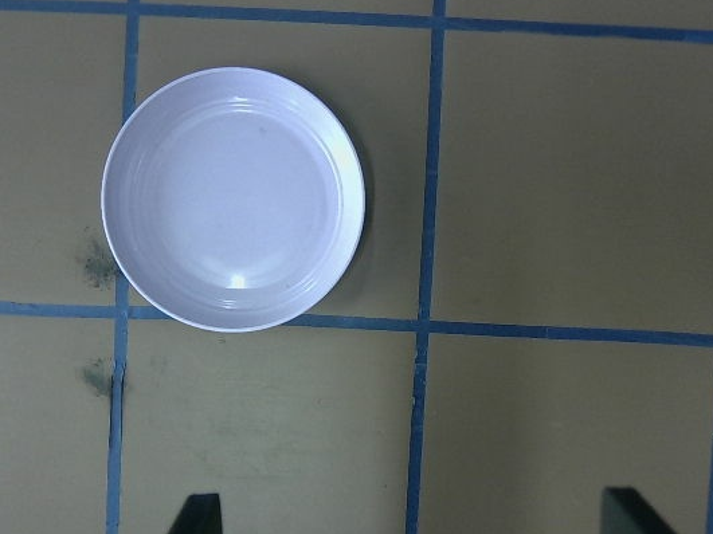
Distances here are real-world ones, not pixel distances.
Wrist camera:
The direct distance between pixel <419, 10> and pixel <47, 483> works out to 18.9 in.
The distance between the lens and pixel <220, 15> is 19.3 in.
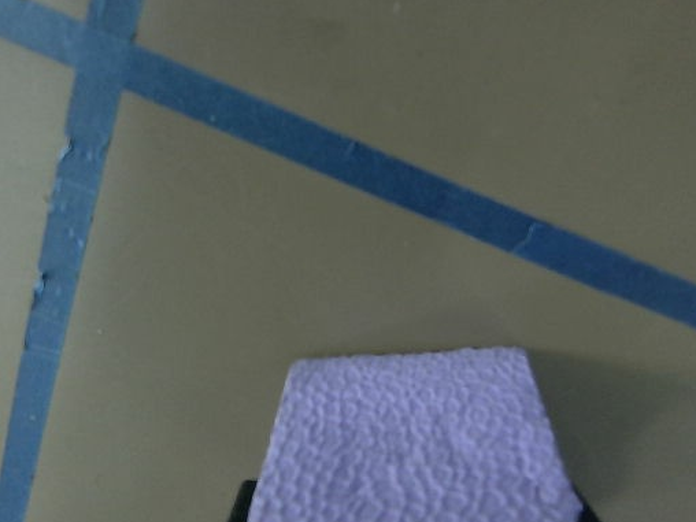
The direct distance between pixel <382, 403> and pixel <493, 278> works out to 1.5 in.
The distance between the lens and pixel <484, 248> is 5.7 in.
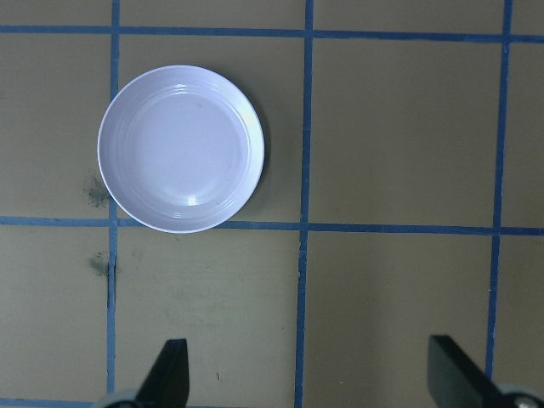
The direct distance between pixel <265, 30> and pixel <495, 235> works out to 15.0 in.
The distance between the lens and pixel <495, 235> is 19.2 in.
